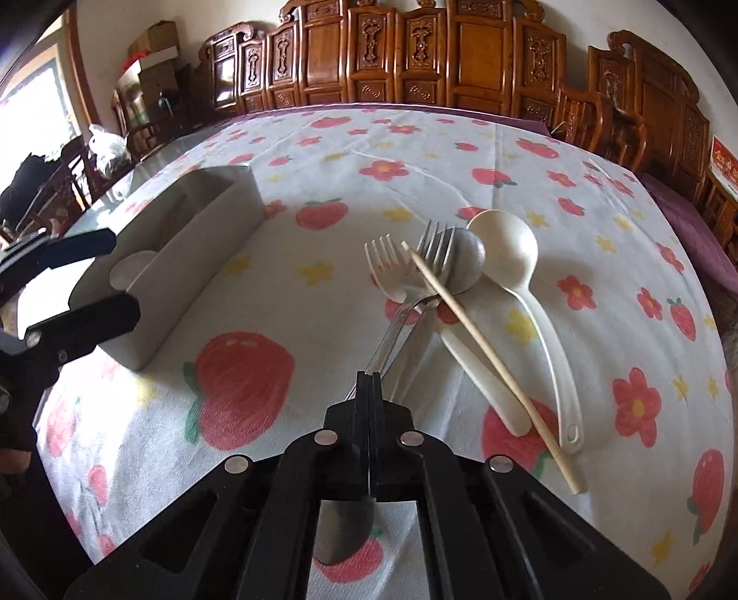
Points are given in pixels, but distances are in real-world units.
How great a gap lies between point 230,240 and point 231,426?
0.516ft

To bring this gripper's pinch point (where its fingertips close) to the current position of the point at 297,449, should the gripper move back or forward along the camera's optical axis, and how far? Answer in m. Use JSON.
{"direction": "back", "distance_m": 0.057}

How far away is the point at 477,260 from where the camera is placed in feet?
0.562

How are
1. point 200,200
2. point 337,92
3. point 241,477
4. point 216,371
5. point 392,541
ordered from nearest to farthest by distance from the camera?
point 241,477 → point 392,541 → point 216,371 → point 200,200 → point 337,92

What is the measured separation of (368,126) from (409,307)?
400 mm

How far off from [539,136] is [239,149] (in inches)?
22.76

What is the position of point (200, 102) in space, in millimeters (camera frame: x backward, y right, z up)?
(-1254, -1107, 1386)

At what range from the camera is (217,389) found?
0.506 feet

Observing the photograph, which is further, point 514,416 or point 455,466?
point 514,416

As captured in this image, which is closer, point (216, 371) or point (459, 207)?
point (216, 371)

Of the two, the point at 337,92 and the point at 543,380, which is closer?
the point at 543,380

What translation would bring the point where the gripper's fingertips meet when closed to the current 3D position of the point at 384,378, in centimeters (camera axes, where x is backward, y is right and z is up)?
(-2.2, 0.8, 0.0)

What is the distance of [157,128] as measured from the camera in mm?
1113

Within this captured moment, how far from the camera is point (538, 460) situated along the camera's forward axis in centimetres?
11.3

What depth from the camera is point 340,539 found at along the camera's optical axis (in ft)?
0.333

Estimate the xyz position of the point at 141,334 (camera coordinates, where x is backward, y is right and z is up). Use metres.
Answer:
(-0.156, -0.162, -0.016)

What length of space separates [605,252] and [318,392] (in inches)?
11.05

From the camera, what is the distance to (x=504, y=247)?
187 millimetres

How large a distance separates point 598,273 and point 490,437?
17.9 centimetres

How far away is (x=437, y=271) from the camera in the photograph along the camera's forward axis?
17.5cm

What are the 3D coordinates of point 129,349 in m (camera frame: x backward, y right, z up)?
(-0.149, -0.170, -0.027)

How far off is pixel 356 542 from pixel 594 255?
0.286 m

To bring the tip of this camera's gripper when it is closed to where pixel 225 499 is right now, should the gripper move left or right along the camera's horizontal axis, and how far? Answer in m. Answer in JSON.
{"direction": "left", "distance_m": 0.036}

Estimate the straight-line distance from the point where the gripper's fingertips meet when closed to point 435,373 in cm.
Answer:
4.2

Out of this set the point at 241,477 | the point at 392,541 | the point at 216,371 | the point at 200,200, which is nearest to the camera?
the point at 241,477

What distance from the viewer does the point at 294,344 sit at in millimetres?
170

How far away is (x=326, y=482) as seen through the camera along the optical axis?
0.219 feet
